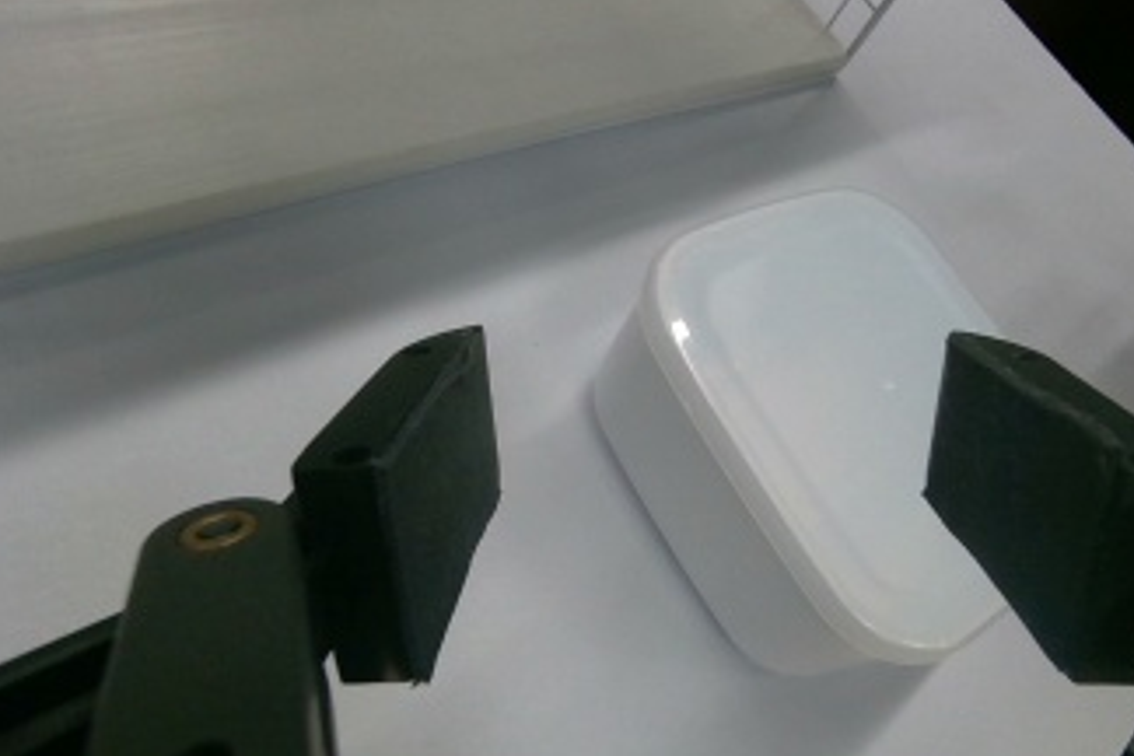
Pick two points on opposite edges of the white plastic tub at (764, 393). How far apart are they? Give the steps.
Actual size ≈ 13.0 cm
Edge pixels: (788, 202), (806, 674)
Size in the image = √((806 − 788)² + (674 − 202)²) = 472 px
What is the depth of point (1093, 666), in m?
0.081
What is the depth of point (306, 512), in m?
0.074
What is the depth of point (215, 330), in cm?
20.2
